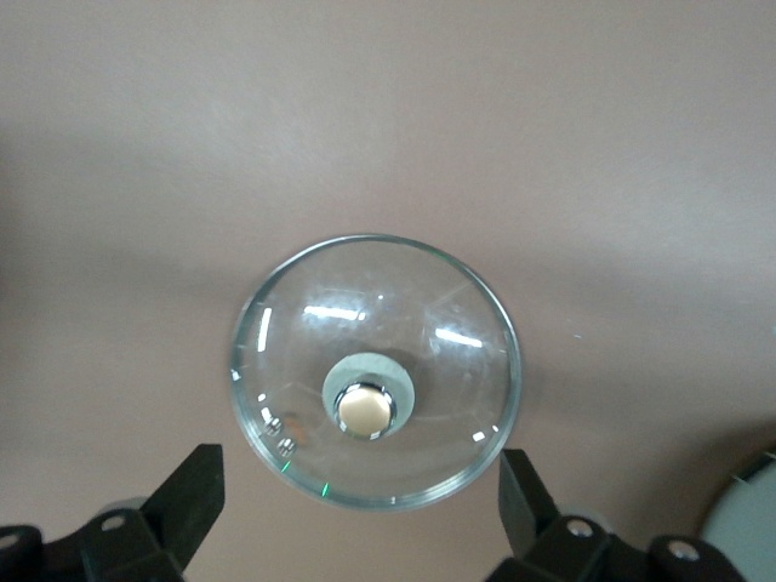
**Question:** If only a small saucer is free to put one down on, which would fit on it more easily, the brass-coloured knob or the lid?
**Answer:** the brass-coloured knob

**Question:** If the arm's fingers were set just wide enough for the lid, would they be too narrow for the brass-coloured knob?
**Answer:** no

